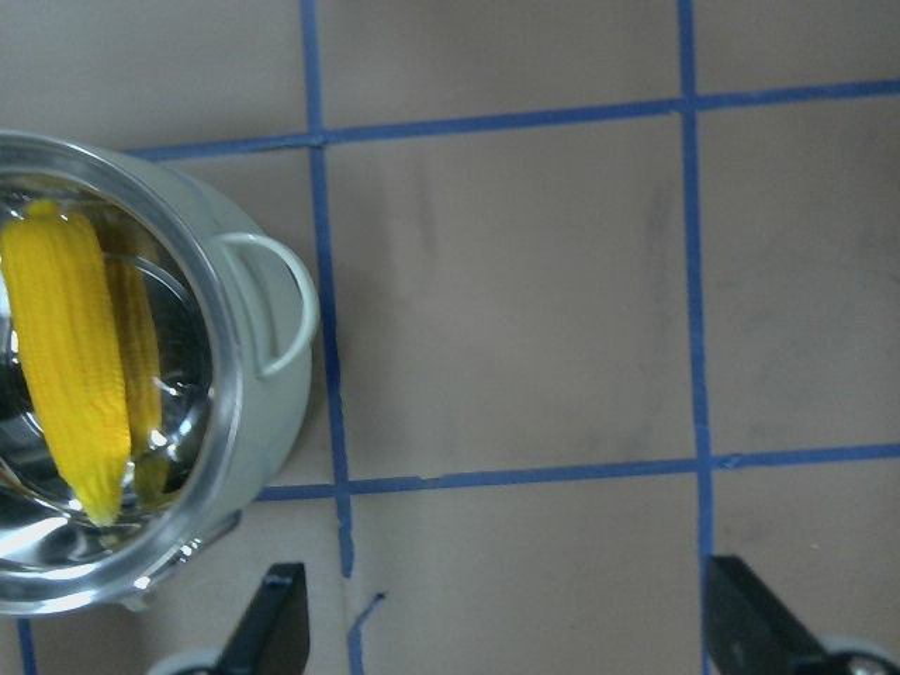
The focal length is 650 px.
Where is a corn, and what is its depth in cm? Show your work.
Location: (51, 256)
Edges: (38, 202), (108, 523)
Apparent span = sqrt((108 - 38)^2 + (523 - 202)^2) = 329 px
Physical span: about 18.7 cm
Depth = focal length * physical span / apparent span = 650 * 18.7 / 329 = 36.9 cm
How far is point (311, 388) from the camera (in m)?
0.44
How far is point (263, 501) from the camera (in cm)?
45.0
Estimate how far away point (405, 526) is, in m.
0.45
